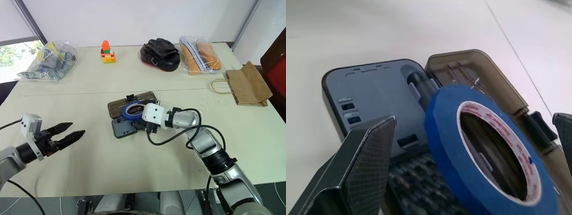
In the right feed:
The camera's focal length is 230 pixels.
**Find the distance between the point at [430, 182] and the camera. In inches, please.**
5.3 inches

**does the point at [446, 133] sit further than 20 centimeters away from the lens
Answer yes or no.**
No

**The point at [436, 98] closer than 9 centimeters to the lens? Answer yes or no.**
No

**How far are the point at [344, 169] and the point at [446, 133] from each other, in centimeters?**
7.4 centimeters

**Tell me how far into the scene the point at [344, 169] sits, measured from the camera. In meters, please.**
0.061 meters

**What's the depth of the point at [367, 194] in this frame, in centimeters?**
7.1 centimeters

